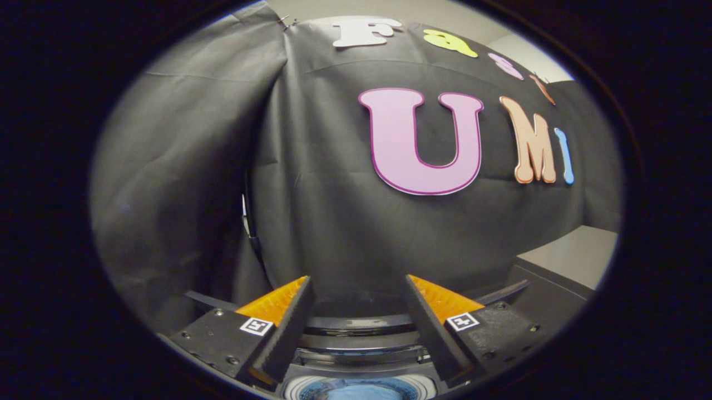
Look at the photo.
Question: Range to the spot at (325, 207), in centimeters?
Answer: 34.7 centimeters, roughly.

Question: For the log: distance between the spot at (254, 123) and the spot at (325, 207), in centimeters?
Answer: That's roughly 26.1 centimeters.

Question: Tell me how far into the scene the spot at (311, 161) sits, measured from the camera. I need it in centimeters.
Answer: The spot at (311, 161) sits about 34.0 centimeters away.

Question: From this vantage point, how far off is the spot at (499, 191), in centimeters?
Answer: It's roughly 32.5 centimeters from the lens.

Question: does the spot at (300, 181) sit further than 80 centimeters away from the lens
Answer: no

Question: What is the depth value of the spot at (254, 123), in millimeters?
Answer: Estimated at 298 millimeters.

